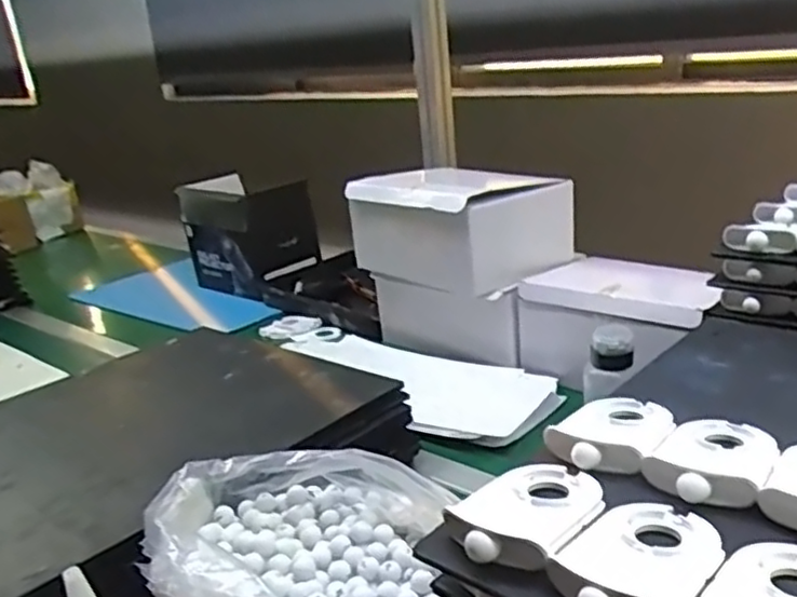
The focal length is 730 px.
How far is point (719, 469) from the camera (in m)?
0.381
